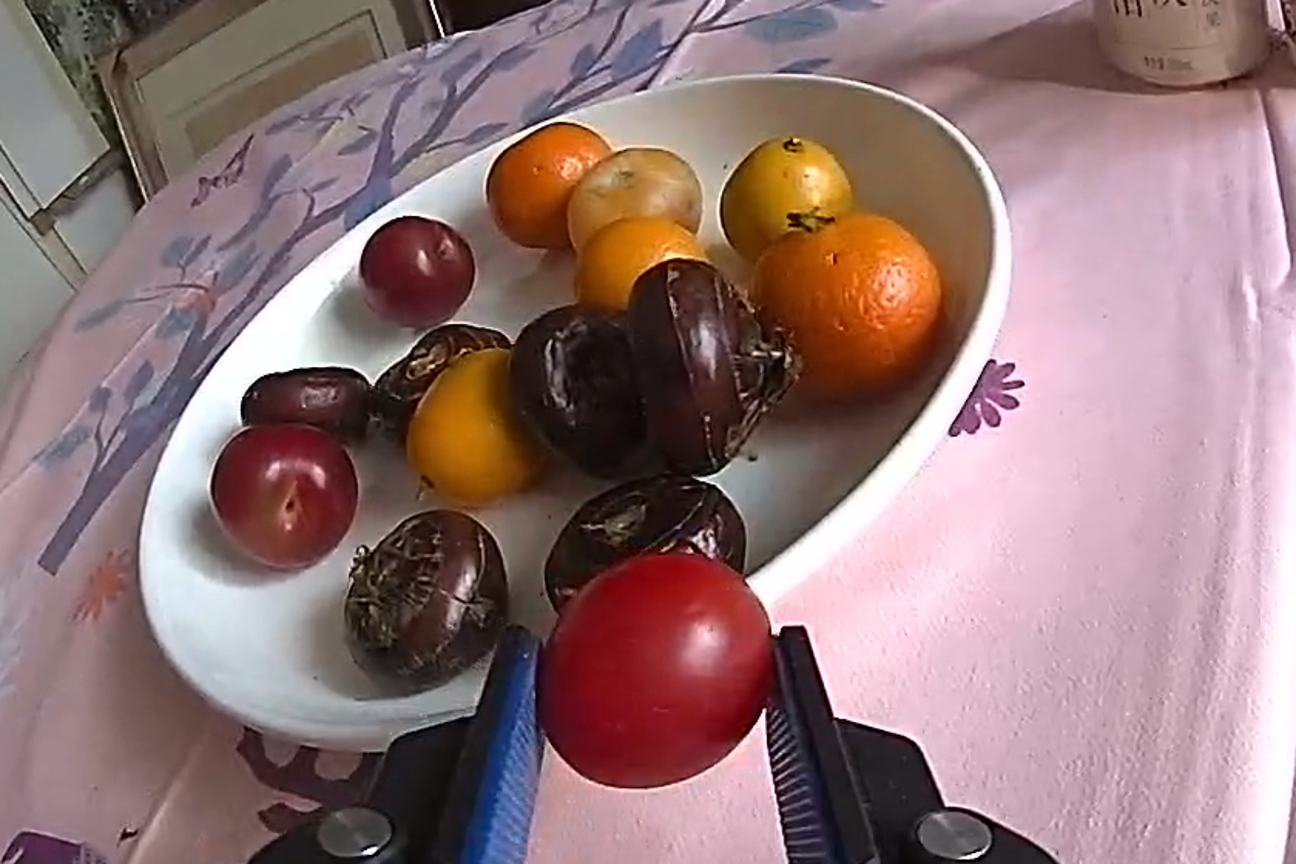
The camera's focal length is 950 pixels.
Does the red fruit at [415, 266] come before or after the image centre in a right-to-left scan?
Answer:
after
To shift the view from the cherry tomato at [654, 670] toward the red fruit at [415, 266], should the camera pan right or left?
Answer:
left
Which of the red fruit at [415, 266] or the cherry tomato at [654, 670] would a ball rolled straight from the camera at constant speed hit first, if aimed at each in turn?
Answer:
the cherry tomato
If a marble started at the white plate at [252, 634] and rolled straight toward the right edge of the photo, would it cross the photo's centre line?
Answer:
yes
